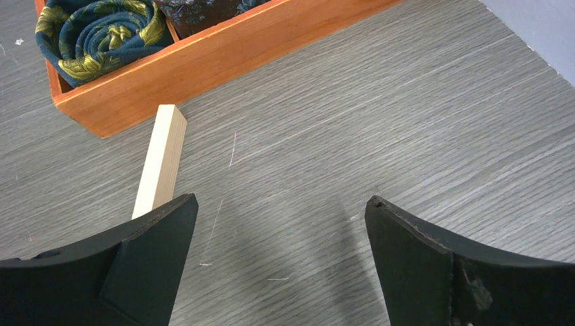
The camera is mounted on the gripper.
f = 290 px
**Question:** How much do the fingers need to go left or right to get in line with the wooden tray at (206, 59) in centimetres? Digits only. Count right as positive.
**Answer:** -5.3

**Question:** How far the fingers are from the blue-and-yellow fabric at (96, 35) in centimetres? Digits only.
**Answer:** 17.2

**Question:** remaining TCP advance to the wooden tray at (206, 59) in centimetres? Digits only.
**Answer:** 11.3

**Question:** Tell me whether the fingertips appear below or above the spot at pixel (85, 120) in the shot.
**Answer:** below

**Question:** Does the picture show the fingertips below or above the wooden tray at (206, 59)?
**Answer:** below

